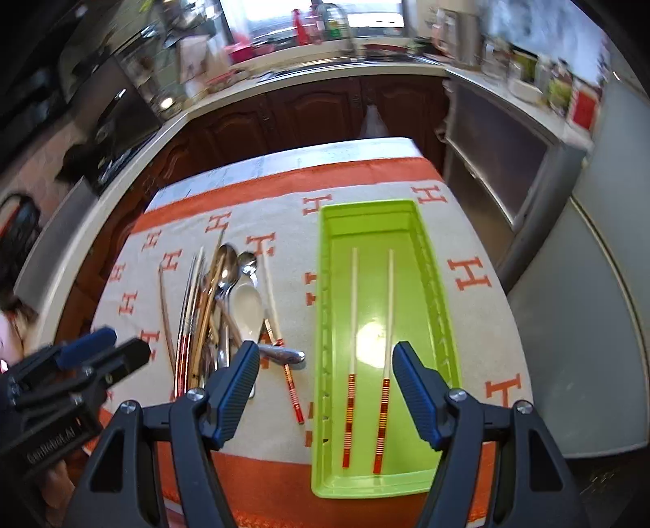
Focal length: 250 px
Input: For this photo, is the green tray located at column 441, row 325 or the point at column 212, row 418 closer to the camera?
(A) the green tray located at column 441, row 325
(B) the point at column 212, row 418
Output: B
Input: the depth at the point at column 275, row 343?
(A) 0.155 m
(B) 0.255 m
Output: B
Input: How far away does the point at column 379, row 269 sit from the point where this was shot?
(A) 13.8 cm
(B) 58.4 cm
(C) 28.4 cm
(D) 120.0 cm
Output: C
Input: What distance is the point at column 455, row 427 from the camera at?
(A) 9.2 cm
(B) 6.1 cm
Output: B
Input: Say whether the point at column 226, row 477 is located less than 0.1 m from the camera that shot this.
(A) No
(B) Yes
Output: A
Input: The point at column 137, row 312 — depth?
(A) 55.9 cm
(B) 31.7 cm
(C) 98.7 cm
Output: B
